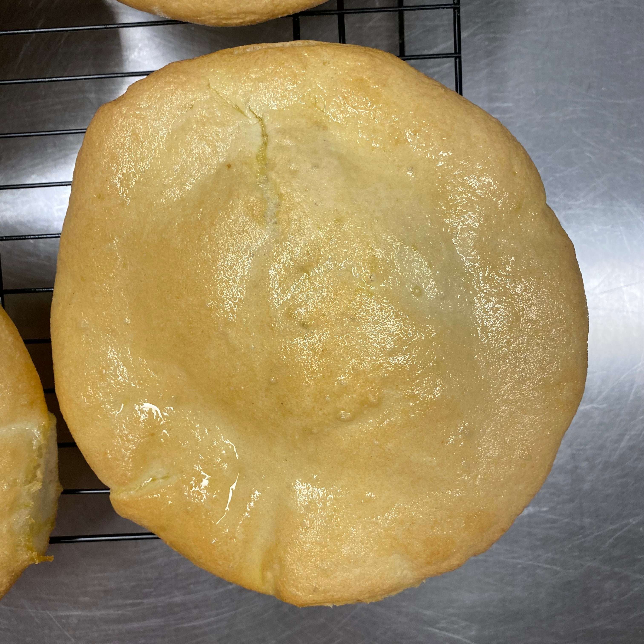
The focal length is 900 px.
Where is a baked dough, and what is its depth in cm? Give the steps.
Location: (315, 320)
Opposite edges: (176, 65), (450, 567)
Size in pixels = √((450 − 176)² + (567 − 65)²) = 572 px
Real size ≈ 18.0 cm
Distance = focal length × real size / size in pixels = 900 × 18.0 / 572 = 28.3 cm
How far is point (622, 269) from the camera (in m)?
0.37
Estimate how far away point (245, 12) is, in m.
0.30
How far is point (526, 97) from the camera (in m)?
0.37
